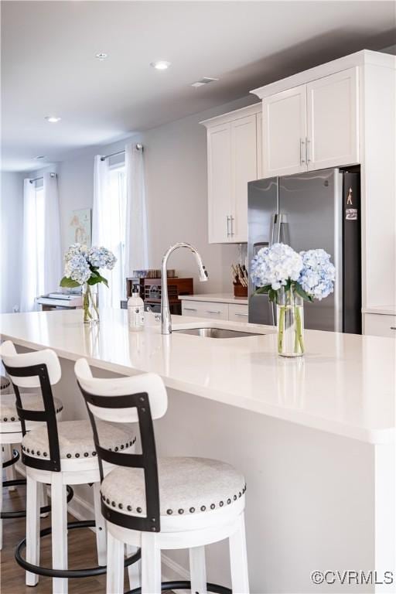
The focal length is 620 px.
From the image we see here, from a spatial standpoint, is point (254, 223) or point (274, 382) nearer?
point (274, 382)

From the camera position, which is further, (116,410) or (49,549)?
(49,549)

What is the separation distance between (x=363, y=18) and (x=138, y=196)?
143 inches

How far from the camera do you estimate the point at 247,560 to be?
6.07 feet

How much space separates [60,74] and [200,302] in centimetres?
214

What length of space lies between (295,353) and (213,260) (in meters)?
4.08

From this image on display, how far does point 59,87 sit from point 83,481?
386 centimetres

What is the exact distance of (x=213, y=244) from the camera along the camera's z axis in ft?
19.8

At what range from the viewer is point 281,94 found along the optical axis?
14.3ft

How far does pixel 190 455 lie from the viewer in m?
2.27

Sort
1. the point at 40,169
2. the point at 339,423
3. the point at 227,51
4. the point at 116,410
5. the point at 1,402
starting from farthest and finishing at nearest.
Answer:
the point at 40,169, the point at 227,51, the point at 1,402, the point at 116,410, the point at 339,423

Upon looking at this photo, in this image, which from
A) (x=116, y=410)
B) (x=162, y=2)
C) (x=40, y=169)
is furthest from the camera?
(x=40, y=169)

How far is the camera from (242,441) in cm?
202

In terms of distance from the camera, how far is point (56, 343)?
2611mm

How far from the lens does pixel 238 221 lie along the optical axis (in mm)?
5156

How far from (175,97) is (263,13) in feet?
6.31

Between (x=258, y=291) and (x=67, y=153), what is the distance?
6893 mm

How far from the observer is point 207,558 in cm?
223

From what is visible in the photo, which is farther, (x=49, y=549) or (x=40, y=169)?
(x=40, y=169)

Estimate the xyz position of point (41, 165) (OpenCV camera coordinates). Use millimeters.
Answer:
(-2356, -1972, 9367)

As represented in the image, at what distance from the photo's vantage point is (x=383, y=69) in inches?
151

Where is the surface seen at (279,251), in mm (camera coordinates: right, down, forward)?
(258, -143, 1973)

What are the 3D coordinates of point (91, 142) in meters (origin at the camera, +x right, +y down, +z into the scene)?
(-1.30, -1.89, 7.62)
